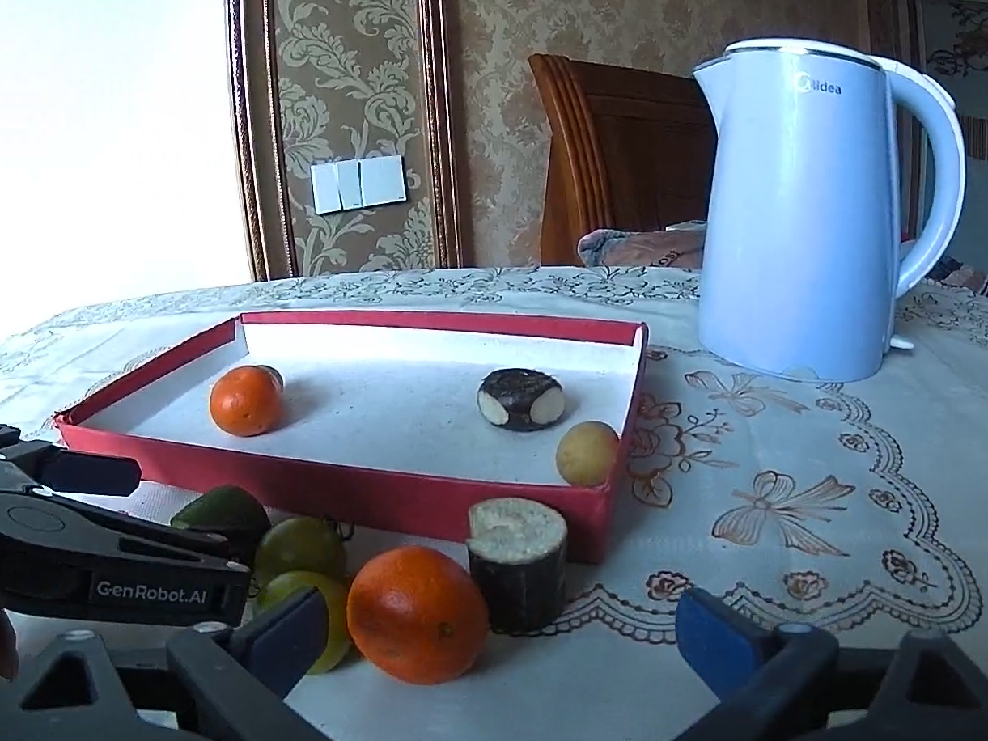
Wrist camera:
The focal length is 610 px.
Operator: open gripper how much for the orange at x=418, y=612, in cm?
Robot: 4.2
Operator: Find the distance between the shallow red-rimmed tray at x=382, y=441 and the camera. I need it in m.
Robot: 0.316
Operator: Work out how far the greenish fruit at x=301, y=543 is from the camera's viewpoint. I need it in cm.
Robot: 20.2
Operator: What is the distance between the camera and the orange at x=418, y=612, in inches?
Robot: 6.3
